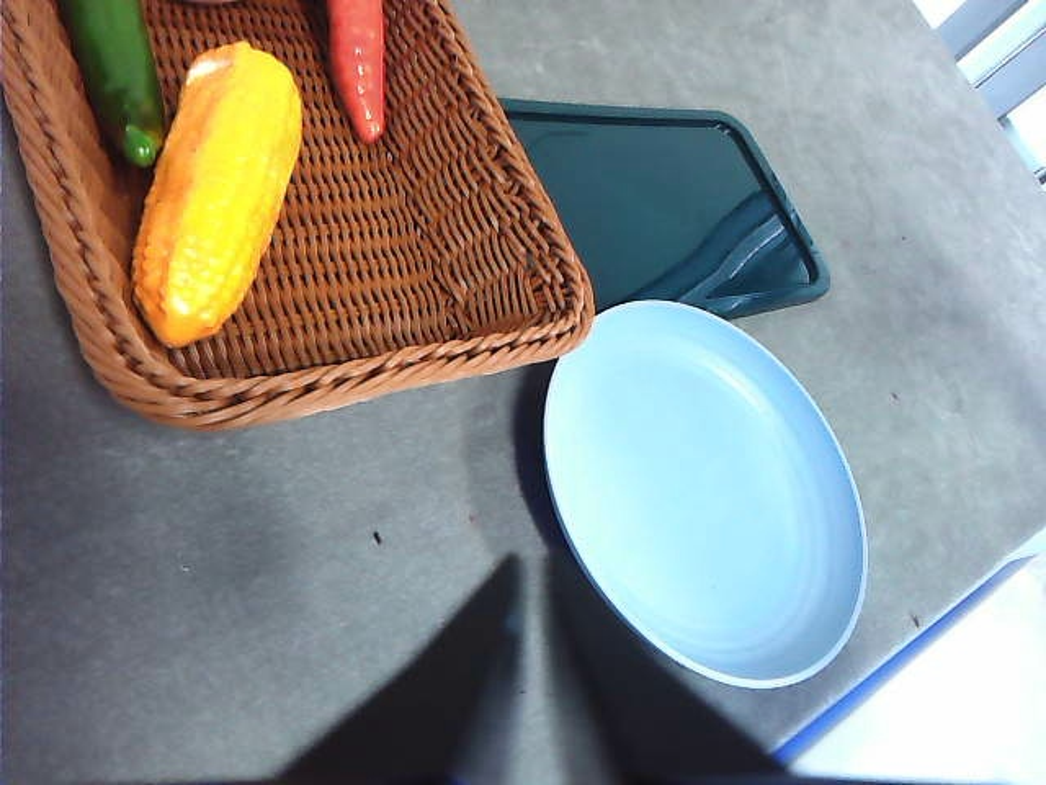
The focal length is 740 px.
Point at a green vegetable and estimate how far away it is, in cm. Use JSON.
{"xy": [115, 67], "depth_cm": 30.2}
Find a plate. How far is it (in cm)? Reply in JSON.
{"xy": [703, 493], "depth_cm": 40.0}
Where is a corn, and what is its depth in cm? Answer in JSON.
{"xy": [218, 187], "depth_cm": 27.5}
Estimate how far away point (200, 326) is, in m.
0.266
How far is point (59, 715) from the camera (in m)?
0.232
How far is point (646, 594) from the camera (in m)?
0.352
